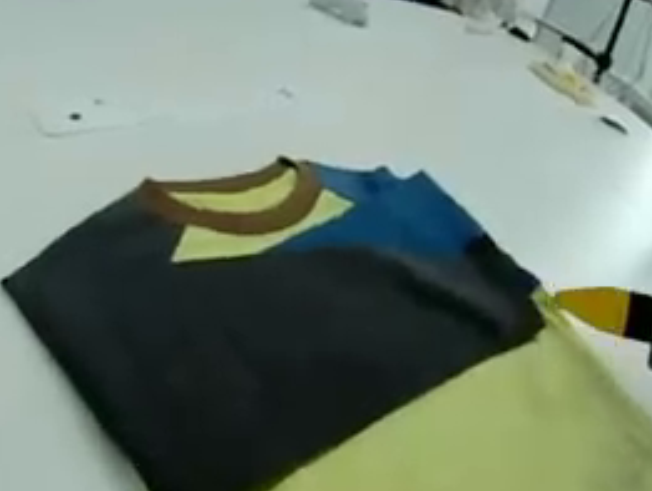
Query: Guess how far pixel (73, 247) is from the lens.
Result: about 26.2 cm
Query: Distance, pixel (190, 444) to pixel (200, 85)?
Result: about 37.8 cm
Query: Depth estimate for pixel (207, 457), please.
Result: about 20.0 cm
